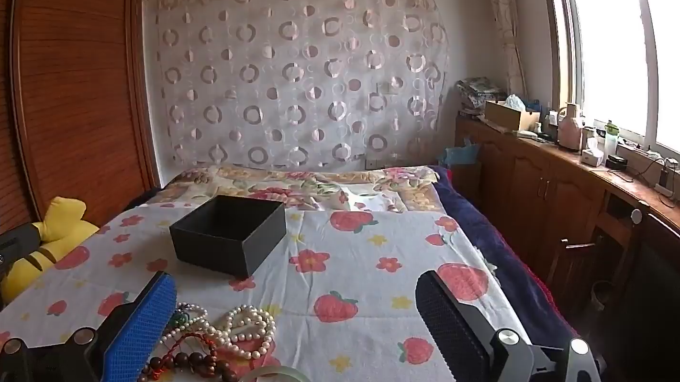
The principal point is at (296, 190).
Tell me the x, y and z of the yellow plush toy as seen from the camera, in centimetres, with x right, y down, z forward. Answer: (-64.8, 10.1, 62.3)
